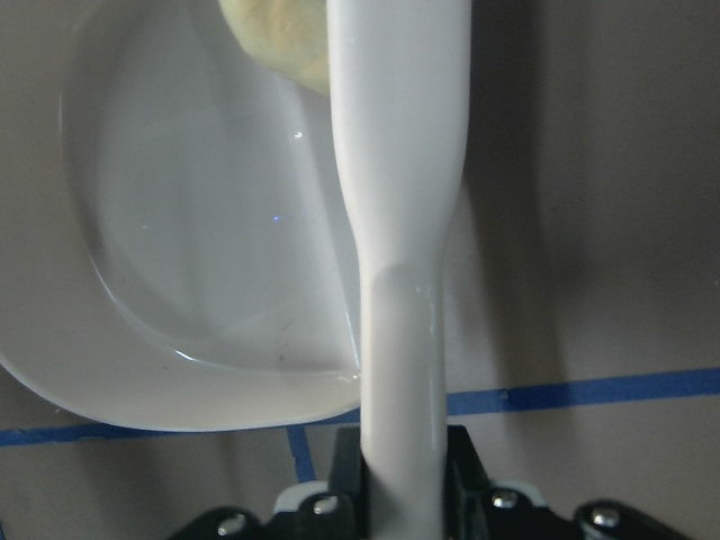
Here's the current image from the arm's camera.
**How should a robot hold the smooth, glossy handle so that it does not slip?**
Grip it firmly and evenly from both sides, and move it slowly.

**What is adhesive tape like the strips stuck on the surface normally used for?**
It is normally used for masking areas or marking out positions.

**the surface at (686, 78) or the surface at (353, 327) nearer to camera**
the surface at (686, 78)

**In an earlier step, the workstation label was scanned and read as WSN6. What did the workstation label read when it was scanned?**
The workstation label read WSN6.

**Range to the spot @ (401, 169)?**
0.146 m

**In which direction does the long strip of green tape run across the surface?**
The tape is blue rather than green, and its long strip runs roughly left to right.

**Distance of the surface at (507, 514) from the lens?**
0.108 m

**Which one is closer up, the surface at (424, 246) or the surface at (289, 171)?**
the surface at (424, 246)

